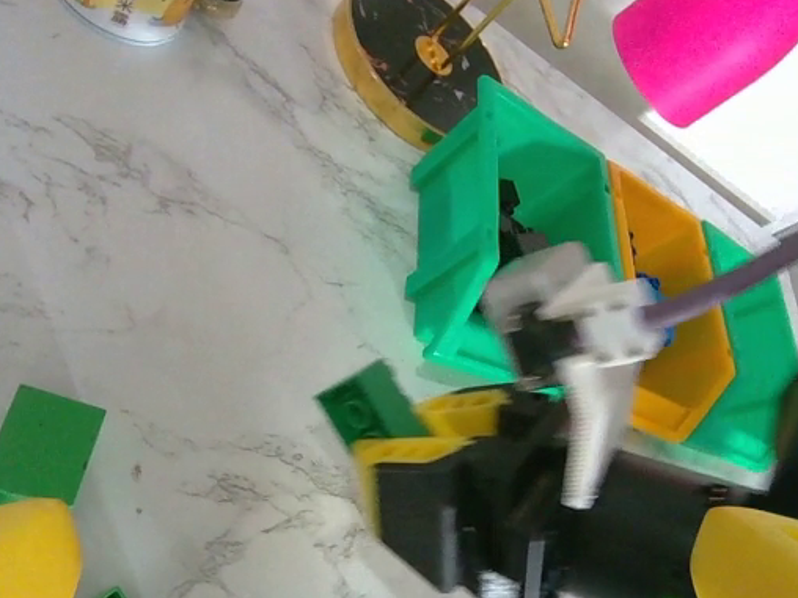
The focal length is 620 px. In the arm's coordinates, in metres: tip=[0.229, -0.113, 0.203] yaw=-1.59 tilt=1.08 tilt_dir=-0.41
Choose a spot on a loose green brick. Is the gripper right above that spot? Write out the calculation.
Loose green brick: at (41, 446)
Going straight down, the gripper lands at: (112, 585)
Offset right in the picture ~ -0.035 m
Offset up in the picture ~ 0.044 m
Picture right, in the arm's axes = (cos(yaw), sin(yaw)) = (cos(-1.59), sin(-1.59)) = (-0.019, -1.000)
Picture up, in the arm's axes = (-sin(yaw), cos(yaw)) = (1.000, -0.019)
Move = offset right * picture right + offset up * picture up = -0.035 * (-0.019, -1.000) + 0.044 * (1.000, -0.019) = (0.045, 0.034) m
Target = tip + move = (0.229, -0.113) + (0.045, 0.034) = (0.274, -0.079) m
Distance to move = sqrt(0.045**2 + 0.034**2) = 0.056 m
Lined up (within 0.02 m)? 0.056 >= 0.02, so no
